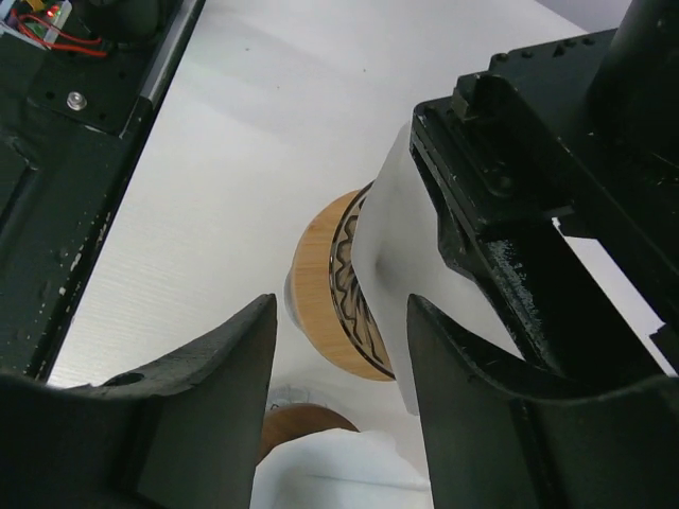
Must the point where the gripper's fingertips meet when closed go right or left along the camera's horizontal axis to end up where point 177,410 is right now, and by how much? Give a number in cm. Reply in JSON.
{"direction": "left", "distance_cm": 2.4}

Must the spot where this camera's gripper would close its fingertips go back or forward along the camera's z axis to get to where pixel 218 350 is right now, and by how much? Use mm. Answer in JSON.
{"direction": "back", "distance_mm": 56}

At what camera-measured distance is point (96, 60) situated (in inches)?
13.54

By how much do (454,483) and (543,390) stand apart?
0.034 metres

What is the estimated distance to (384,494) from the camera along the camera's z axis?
0.219m

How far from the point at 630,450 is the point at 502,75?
0.092 m

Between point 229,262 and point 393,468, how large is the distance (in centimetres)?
22.4

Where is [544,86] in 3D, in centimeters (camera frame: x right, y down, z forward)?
(4.8, -4.1, 9.9)

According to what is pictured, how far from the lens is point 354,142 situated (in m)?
0.416

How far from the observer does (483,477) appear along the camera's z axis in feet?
0.237

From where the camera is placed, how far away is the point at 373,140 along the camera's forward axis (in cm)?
42.2

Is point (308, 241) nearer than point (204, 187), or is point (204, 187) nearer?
point (308, 241)

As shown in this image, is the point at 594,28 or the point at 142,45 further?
the point at 594,28

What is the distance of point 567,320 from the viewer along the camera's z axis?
0.091m

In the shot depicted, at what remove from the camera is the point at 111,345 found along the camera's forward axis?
0.328m

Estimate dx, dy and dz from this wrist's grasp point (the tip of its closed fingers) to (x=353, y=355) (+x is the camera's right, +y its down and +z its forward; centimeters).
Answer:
(0.7, 4.1, 9.3)

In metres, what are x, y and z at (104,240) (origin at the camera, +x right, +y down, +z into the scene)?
(-0.196, -0.014, 0.337)

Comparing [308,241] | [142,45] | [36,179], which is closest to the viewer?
[308,241]

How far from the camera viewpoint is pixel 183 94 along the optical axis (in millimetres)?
371

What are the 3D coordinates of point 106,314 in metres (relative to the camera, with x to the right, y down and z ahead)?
(-0.191, 0.046, 0.330)

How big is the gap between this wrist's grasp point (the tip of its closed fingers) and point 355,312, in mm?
45

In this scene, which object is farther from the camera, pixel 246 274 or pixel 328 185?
pixel 328 185

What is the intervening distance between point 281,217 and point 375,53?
20.7 cm

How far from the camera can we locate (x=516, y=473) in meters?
0.061

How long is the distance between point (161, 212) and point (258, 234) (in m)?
0.083

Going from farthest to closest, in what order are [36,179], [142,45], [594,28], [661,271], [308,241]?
[594,28], [142,45], [36,179], [308,241], [661,271]

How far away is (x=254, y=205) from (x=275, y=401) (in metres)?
0.173
